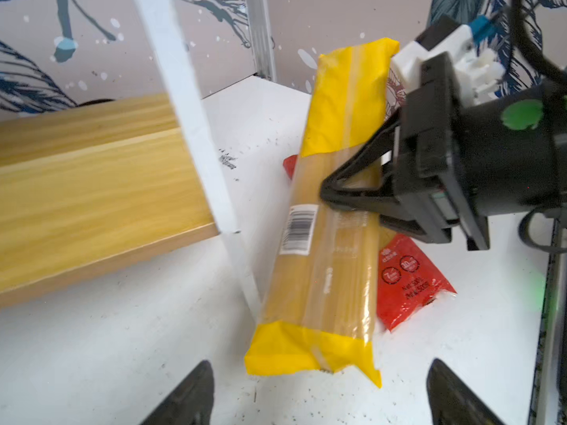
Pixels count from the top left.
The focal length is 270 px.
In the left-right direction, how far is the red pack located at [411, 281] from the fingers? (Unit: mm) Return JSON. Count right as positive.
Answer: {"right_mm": 103}
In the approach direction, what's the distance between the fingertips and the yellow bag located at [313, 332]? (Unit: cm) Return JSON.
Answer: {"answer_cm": 5.4}
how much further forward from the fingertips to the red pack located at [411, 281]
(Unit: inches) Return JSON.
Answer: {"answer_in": 6.6}
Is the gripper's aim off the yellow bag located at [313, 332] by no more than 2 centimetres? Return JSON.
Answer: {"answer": false}
